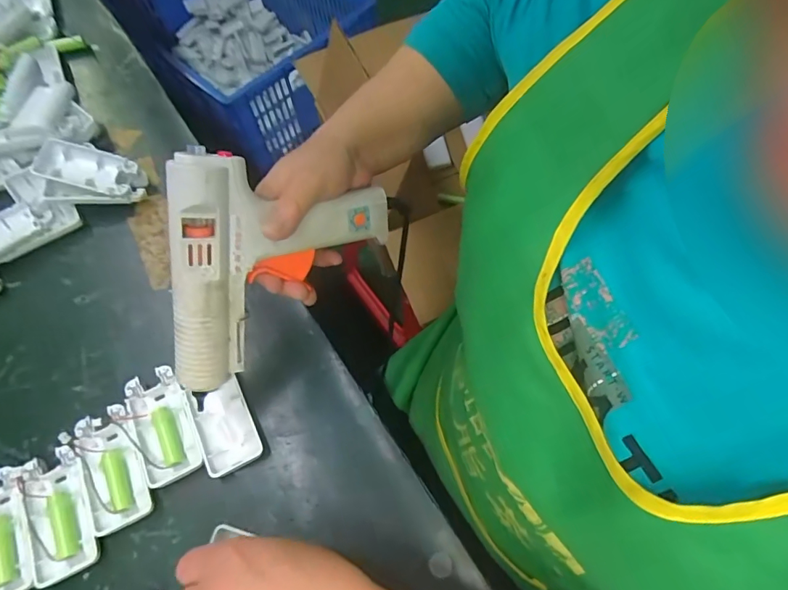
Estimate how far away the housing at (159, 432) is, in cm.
39.3
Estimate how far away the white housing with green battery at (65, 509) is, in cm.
36.5
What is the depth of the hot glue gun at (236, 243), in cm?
35.2
